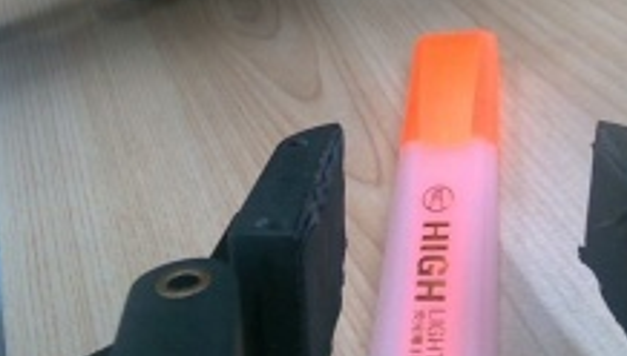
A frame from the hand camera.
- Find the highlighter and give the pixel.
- (435,268)
